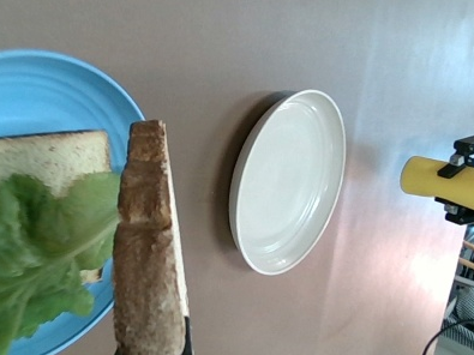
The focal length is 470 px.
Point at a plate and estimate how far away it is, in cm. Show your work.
Location: (289, 168)
Endpoints: (263, 274), (309, 90)
Size in pixels = sqrt((309 - 263)^2 + (274 - 90)^2) = 190 px
True size: about 19.9 cm
Depth = focal length * true size / size in pixels = 470 * 19.9 / 190 = 49.2 cm
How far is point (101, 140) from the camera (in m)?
0.317
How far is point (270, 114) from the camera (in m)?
0.435
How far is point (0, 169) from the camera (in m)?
0.269
